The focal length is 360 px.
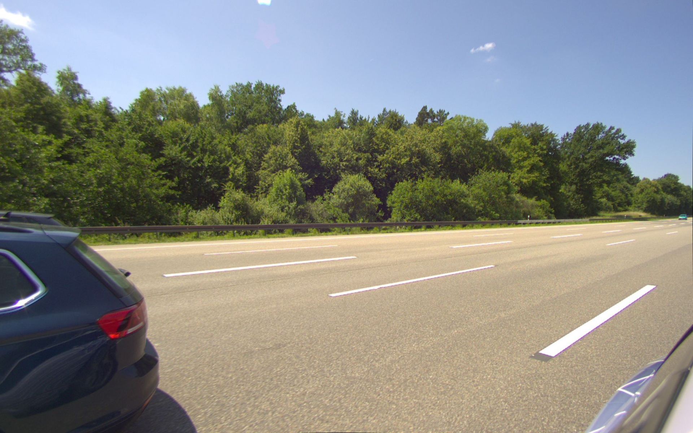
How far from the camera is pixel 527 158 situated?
69.5 m

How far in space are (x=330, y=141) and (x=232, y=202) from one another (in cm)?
2369

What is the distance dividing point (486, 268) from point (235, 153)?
35.3 m

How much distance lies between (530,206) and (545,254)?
50.0 metres

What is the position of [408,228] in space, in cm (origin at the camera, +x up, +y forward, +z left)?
(-136, 3052, -569)

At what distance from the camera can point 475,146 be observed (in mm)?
65914

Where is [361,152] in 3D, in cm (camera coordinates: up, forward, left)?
(800, 4952, -275)

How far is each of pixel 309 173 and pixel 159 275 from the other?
113ft

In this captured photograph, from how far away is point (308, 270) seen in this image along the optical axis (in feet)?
30.2

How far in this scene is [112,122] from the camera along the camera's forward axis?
3167 cm

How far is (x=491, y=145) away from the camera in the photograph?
2652 inches

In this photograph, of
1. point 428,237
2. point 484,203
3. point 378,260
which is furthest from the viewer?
point 484,203

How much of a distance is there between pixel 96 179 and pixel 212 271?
57.4ft

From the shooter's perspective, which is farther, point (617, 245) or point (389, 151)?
point (389, 151)

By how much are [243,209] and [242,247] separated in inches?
464

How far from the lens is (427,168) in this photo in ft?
168

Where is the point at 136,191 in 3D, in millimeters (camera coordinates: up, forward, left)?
(1197, 21760, 12458)

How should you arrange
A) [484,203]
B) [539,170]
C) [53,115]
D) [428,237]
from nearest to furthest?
[428,237] < [53,115] < [484,203] < [539,170]

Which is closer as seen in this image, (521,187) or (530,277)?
(530,277)

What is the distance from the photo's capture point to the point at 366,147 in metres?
49.3

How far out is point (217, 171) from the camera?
35.4 meters

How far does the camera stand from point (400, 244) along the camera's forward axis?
1693 centimetres

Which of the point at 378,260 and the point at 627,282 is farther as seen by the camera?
the point at 378,260
